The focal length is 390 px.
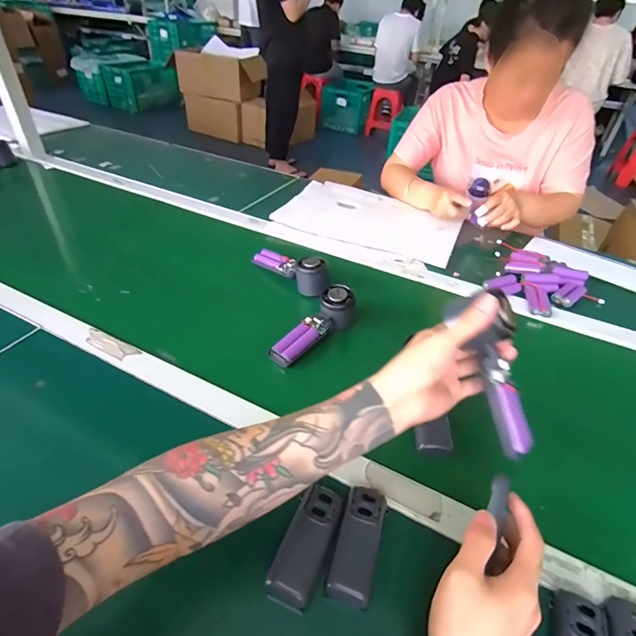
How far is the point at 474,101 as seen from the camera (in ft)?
3.195

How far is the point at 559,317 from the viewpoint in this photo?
684 millimetres

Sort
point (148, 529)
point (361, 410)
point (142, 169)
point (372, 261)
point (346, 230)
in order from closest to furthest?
point (148, 529) → point (361, 410) → point (372, 261) → point (346, 230) → point (142, 169)

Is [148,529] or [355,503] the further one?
[355,503]

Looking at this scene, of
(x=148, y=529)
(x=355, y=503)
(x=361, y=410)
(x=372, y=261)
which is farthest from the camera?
(x=372, y=261)

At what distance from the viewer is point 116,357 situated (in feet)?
1.823

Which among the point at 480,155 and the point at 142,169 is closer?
the point at 480,155

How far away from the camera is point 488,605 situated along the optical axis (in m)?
0.291

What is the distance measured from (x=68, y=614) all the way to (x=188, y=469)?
0.105 m

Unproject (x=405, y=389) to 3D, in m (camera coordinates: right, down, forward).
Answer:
(0.079, 0.065, 0.356)

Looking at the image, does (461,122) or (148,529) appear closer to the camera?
(148,529)

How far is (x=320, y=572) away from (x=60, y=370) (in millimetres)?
520

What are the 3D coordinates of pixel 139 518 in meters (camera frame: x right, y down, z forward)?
(-0.127, 0.143, 0.281)

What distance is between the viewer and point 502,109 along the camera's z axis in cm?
89.0

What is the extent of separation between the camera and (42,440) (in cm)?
65.8

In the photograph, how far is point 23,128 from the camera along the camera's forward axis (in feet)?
3.553

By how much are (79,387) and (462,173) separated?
3.291 ft

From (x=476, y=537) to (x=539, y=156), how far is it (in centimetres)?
93.5

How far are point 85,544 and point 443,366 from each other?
30.4cm

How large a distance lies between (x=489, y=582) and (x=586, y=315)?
568mm

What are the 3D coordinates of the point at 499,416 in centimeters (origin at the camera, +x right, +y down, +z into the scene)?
(17.7, 9.6, 38.4)

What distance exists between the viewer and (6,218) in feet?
3.681

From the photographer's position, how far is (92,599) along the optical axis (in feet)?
0.834
